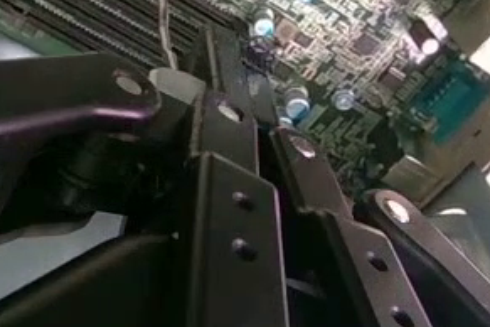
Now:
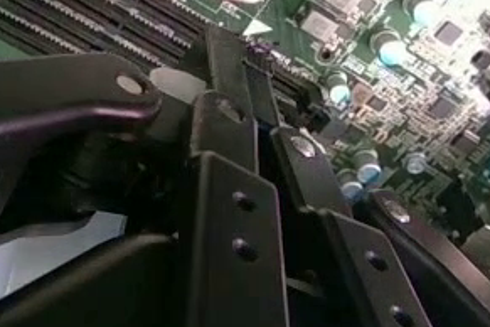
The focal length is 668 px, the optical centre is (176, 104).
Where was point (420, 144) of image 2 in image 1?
[348, 81]
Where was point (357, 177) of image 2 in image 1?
[287, 113]
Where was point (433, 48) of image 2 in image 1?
out of view
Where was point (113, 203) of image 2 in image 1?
on the gripper
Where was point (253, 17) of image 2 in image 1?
out of view
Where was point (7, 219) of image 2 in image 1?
on the gripper
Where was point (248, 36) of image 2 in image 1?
out of view
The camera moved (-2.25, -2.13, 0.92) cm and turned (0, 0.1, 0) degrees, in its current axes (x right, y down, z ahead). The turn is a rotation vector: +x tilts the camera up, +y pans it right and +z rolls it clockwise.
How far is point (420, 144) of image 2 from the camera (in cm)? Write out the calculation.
In image 1: (348, 81)
Lens distortion: small
Corrected for the turn = (348, 81) rotated by (0, -0.1, 0) degrees = (347, 81)
Disparity in x = 347 - 420 = -73 px
Pixels from centre = 347 - 176 = 171 px
Depth = (focal length × move right - pixels from centre × move ahead) / disparity = (668 × (-2.25) - 171 × 0.92) / (-73) = (-1503 - 157.32) / (-73) = -1660.32 / (-73) = 22.7 cm
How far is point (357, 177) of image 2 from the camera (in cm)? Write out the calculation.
In image 1: (287, 113)
Lens distortion: small
Corrected for the turn = (287, 113) rotated by (0, -0.1, 0) degrees = (286, 113)
Disparity in x = 286 - 357 = -71 px
Pixels from centre = 286 - 176 = 110 px
Depth = (focal length × move right - pixels from centre × move ahead) / disparity = (668 × (-2.25) - 110 × 0.92) / (-71) = (-1503 - 101.2) / (-71) = -1604.2 / (-71) = 22.6 cm
